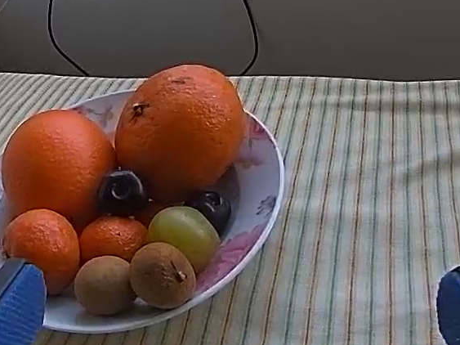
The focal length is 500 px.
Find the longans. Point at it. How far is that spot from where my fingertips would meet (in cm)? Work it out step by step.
Where the fingertips would meet: at (241, 267), depth ~ 12.9 cm
Longans: at (162, 275), depth ~ 18.7 cm
Ahead = object depth - fingertip depth = 18.7 - 12.9 = 5.8 cm
Right of the fingertips ~ -3.0 cm
Down from the fingertips ~ 2.0 cm
Straight-line distance = sqrt(ahead**2 + right**2 + down**2) = sqrt(5.8**2 + (-3.0)**2 + 2.0**2) = 6.8 cm
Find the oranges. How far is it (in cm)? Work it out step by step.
Location: (180, 127)
Edges: (138, 87), (224, 173)
Size in the image = sqrt((224 - 138)**2 + (173 - 87)**2) = 122 px
Real size ~ 6.2 cm
Depth = focal length * real size / size in the image = 500 * 6.2 / 122 = 25.4 cm
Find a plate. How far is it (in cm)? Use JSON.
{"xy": [270, 184], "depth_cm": 24.9}
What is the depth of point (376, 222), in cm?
25.7
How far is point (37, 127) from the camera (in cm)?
24.4
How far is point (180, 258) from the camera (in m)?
0.195
